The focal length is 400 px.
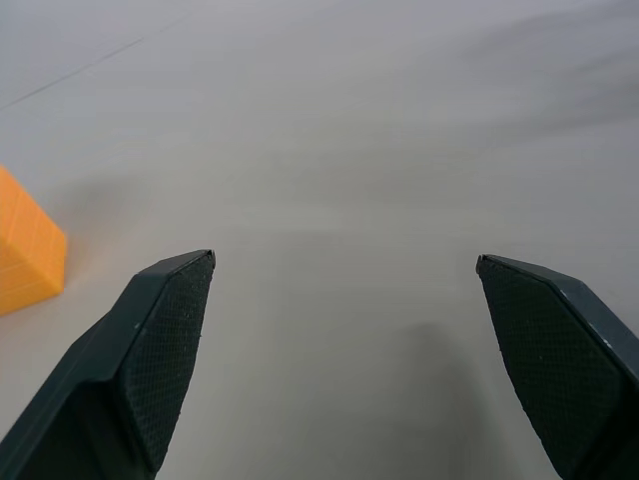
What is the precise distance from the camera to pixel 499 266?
0.298ft

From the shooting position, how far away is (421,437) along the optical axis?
8.6cm

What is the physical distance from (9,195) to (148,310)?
0.364 feet

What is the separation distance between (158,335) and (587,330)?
0.07 meters

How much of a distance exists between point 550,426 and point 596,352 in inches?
0.73

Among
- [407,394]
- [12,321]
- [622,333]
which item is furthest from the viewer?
[12,321]

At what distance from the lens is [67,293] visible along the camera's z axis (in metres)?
0.15

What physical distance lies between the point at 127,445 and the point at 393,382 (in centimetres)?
6.3

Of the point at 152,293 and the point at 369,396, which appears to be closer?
the point at 152,293

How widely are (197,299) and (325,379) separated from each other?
0.04 m

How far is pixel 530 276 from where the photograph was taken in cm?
7.9

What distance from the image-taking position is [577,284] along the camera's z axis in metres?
0.07

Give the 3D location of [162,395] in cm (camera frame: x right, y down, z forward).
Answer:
(-2.7, 2.7, 6.8)

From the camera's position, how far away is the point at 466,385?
0.304 ft

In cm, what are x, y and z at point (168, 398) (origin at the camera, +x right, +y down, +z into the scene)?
(-2.7, 2.8, 7.0)

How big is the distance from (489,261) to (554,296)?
2.6cm

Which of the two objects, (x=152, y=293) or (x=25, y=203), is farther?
(x=25, y=203)

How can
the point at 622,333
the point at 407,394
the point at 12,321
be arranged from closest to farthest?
the point at 622,333
the point at 407,394
the point at 12,321

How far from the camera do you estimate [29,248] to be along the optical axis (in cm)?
13.8

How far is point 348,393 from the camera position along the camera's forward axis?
0.328ft

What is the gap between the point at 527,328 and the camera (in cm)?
7.8

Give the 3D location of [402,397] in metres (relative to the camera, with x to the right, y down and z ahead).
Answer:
(0.020, 0.038, 0.096)
